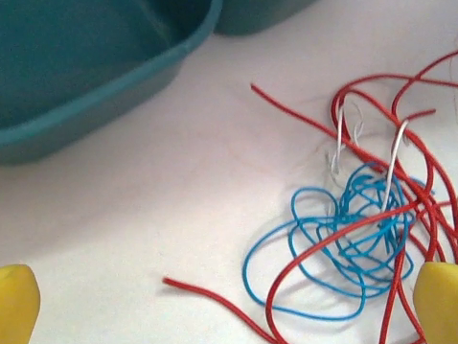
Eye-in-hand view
**State the gripper-frame displacement from the fingertips to the empty teal tray located at (56, 10). A rough figure will do.**
Left 10cm; up 5cm; forward 17cm

